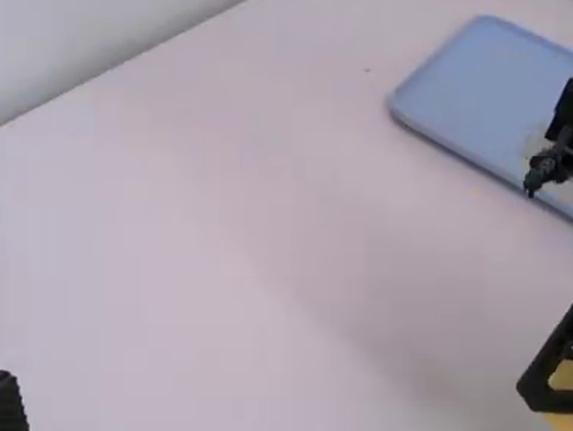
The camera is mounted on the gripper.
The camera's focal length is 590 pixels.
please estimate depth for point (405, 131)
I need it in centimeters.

Its depth is about 52.4cm.

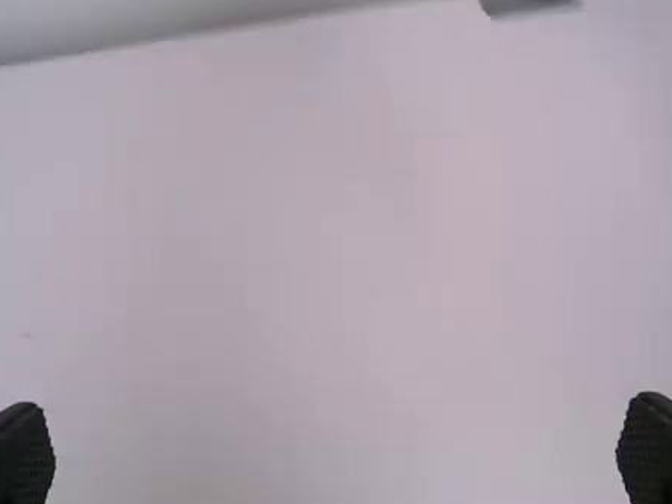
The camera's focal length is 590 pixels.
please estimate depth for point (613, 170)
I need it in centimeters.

Its depth is about 32.4cm.

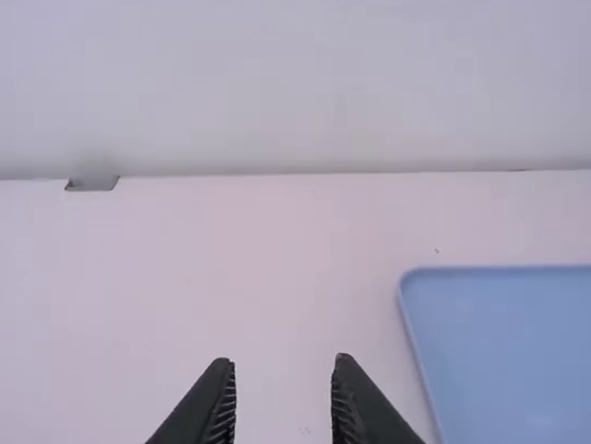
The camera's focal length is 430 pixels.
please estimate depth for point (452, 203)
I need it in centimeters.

Its depth is about 52.2cm.

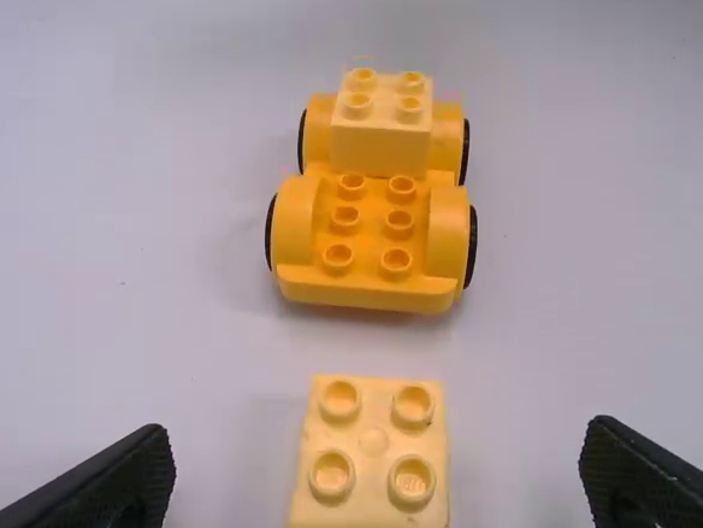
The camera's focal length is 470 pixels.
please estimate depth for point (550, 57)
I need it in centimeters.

Its depth is about 26.1cm.

